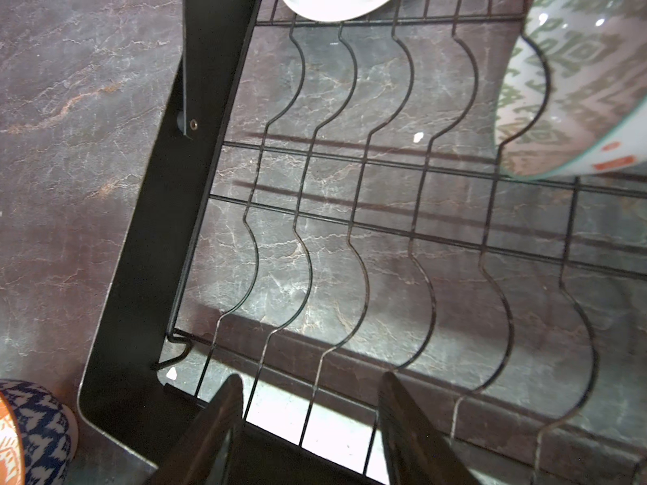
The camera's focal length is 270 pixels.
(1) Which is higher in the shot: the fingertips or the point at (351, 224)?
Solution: the point at (351, 224)
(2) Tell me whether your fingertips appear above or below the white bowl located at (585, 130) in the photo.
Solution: below
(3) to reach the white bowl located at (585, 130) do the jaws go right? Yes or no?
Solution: yes
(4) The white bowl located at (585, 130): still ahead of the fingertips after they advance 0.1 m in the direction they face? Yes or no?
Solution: no
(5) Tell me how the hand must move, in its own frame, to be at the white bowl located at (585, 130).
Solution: right 0.142 m; up 0.070 m; forward 0.082 m
